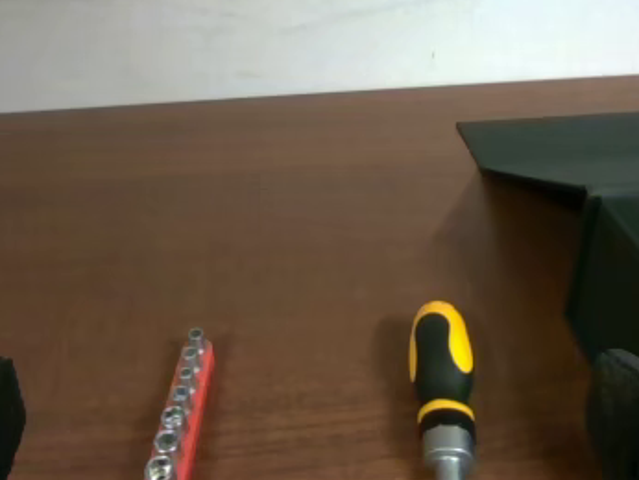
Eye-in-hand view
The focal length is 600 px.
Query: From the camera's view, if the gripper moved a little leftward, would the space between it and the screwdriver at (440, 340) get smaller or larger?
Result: larger
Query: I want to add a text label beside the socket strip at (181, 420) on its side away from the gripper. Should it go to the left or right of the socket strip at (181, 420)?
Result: left
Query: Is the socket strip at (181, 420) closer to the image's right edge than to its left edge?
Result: no
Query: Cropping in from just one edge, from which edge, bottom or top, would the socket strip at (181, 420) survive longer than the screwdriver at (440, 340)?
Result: top
